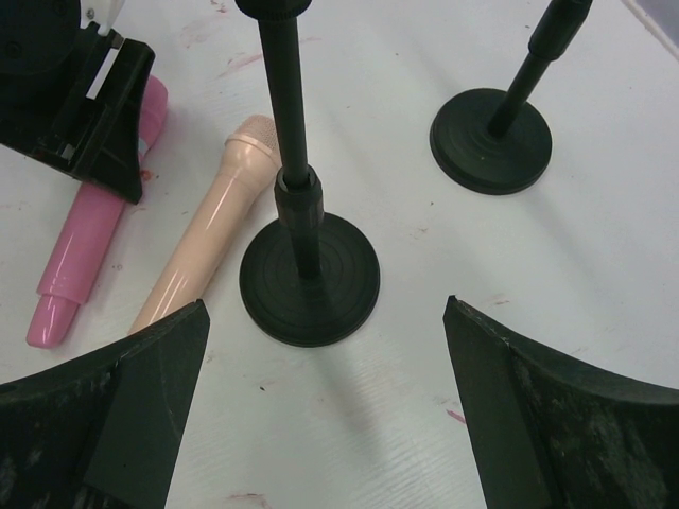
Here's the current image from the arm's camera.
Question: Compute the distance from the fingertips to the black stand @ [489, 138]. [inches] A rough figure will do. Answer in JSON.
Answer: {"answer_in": 11}

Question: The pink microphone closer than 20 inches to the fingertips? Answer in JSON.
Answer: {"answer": true}

